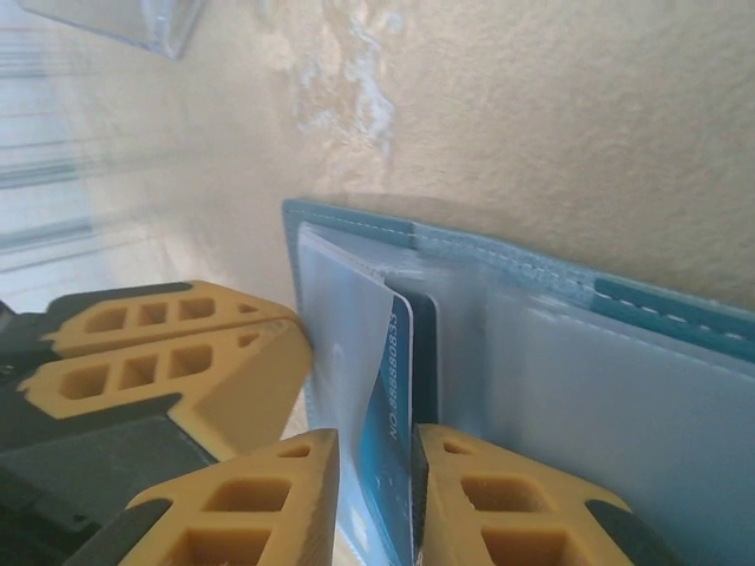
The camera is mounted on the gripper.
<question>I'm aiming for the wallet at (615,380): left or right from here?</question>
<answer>Right</answer>
